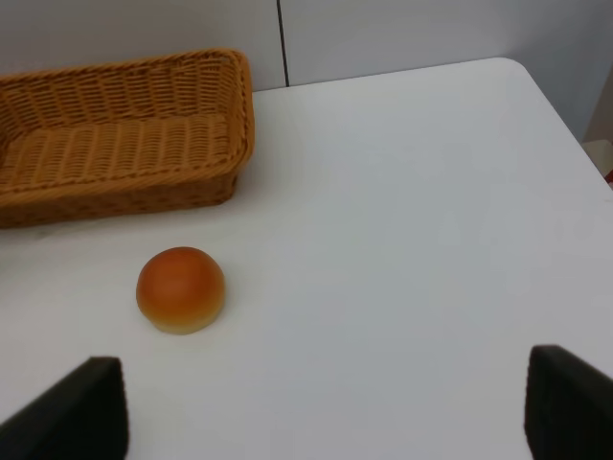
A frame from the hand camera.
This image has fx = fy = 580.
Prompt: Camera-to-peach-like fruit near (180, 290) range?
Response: around 422 mm

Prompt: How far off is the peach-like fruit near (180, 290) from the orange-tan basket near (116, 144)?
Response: around 250 mm

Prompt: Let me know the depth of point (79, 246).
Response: around 521 mm

